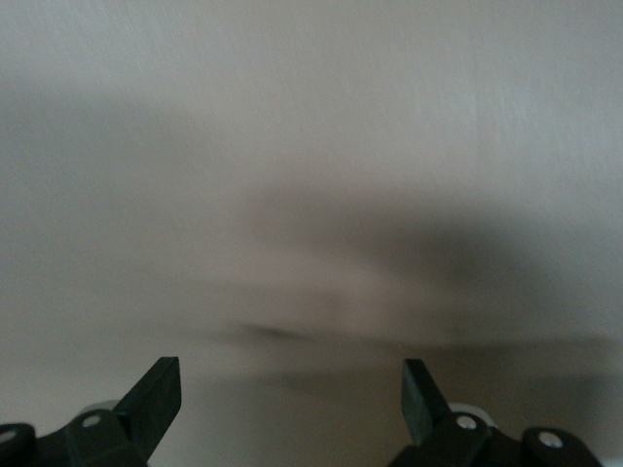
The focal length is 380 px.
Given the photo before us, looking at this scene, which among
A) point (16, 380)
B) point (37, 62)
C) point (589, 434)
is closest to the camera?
point (37, 62)

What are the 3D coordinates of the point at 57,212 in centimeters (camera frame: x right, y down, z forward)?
(-12.4, -1.2, 18.1)

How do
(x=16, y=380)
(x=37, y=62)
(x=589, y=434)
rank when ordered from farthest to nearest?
(x=589, y=434) → (x=16, y=380) → (x=37, y=62)

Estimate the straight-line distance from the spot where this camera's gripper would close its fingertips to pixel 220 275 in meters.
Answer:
0.065

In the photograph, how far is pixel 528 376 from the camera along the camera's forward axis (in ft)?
0.738

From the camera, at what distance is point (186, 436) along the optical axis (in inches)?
8.71

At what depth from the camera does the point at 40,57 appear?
0.162 meters

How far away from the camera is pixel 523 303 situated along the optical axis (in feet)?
0.692

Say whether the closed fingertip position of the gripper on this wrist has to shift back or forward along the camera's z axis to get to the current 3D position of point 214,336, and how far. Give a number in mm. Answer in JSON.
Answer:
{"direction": "forward", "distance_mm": 40}

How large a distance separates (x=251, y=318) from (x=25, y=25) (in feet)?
0.543

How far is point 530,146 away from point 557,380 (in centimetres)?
14.5

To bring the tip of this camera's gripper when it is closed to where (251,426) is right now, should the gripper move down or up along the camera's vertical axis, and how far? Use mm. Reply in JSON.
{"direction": "down", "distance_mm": 50}

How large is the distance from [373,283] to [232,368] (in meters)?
0.092

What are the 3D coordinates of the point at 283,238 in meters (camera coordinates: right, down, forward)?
(-0.016, 0.001, 0.192)

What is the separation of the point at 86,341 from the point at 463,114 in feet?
0.742

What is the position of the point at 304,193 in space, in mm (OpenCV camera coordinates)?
(-5, -22, 186)

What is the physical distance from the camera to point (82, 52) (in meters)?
0.163

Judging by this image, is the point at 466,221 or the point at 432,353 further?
the point at 432,353

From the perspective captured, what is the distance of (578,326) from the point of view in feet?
0.714

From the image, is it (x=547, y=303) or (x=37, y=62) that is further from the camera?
(x=547, y=303)

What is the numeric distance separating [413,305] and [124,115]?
17.2 centimetres

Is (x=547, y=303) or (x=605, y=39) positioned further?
(x=547, y=303)

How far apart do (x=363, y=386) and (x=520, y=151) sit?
15.3cm

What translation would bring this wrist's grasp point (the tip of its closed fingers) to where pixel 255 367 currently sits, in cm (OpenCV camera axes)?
(-2.3, 1.0, 4.7)

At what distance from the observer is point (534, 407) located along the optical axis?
0.232m

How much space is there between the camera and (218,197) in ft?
0.603

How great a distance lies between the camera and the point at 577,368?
0.741 ft
